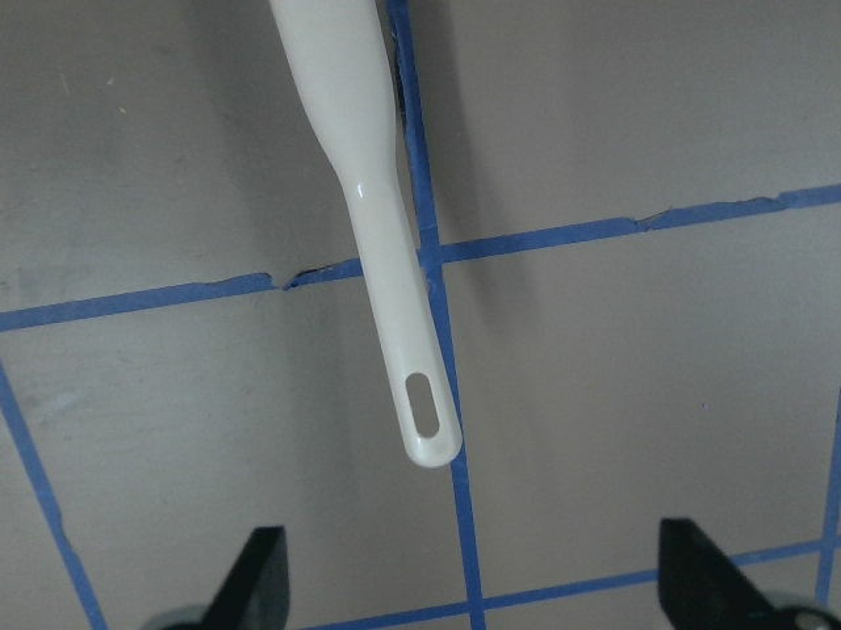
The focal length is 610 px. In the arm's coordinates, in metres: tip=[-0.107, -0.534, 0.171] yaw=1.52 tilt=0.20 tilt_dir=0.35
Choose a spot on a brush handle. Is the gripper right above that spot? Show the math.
Brush handle: at (394, 328)
Going straight down, the gripper lands at: (435, 393)
Error right in the picture ≈ -0.016 m
Error up in the picture ≈ 0.027 m
Picture right, in the arm's axes = (cos(yaw), sin(yaw)) = (cos(1.52), sin(1.52)) = (0.051, 0.999)
Picture up, in the arm's axes = (-sin(yaw), cos(yaw)) = (-0.999, 0.051)
Move = error right · picture right + error up · picture up = -0.016 · (0.051, 0.999) + 0.027 · (-0.999, 0.051) = (-0.028, -0.015) m
Target = tip + move = (-0.107, -0.534) + (-0.028, -0.015) = (-0.135, -0.549) m
Distance to move = √((-0.028)² + (-0.015)²) = 0.032 m
Lined up (within 0.02 m)? 0.032 ≥ 0.02, so no
